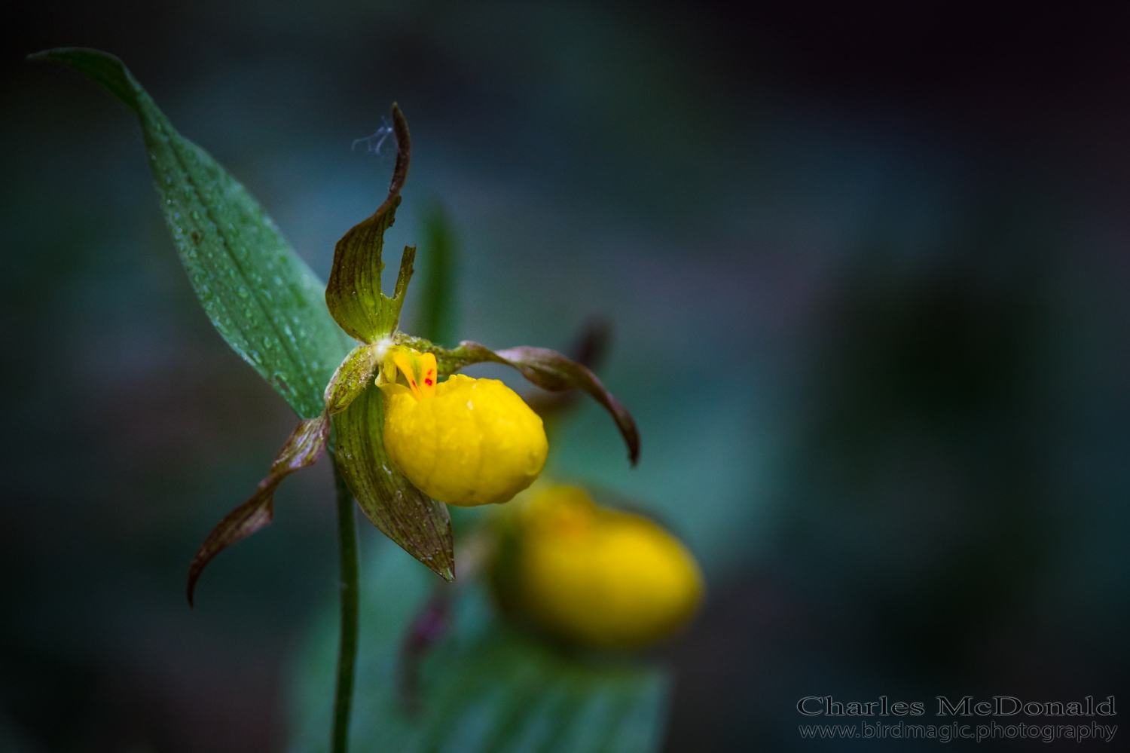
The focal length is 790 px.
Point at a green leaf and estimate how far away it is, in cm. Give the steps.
Position in the image: (230, 251)
Edges: (78, 47), (322, 407)
Size in the image = sqrt((322 - 78)^2 + (407 - 47)^2) = 435 px
Actual size ≈ 6.7 cm
Distance from the camera = focal length * actual size / size in the image = 790 * 6.7 / 435 = 12.2 cm
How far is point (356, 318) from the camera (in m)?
0.125
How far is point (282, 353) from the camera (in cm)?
12.3
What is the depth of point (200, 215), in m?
0.121
